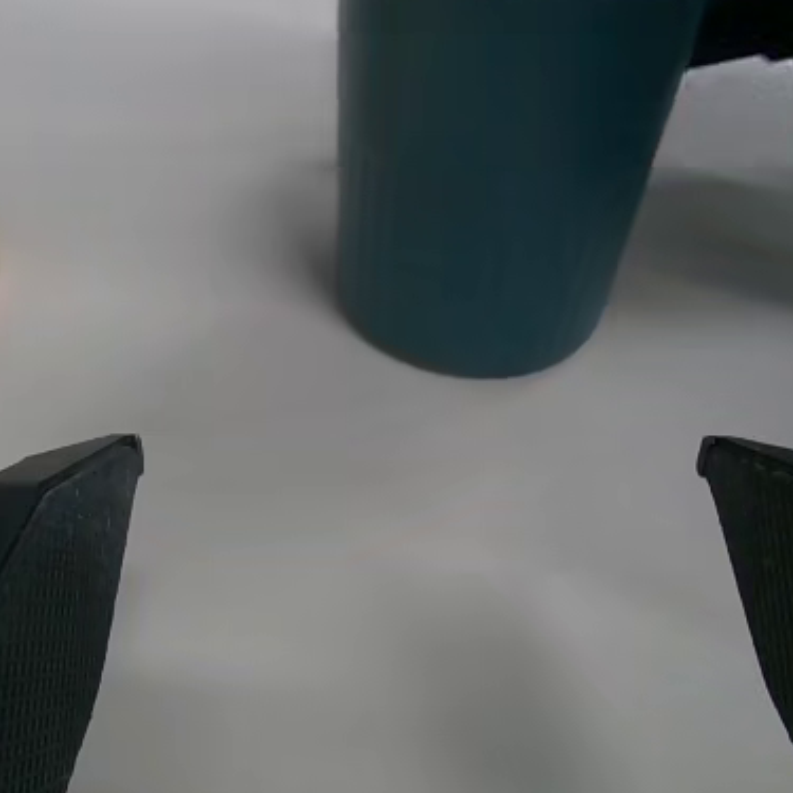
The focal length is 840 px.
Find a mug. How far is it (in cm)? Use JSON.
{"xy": [500, 91], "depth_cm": 15.9}
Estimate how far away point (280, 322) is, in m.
0.222
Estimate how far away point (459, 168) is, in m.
0.172
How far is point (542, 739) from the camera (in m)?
0.135
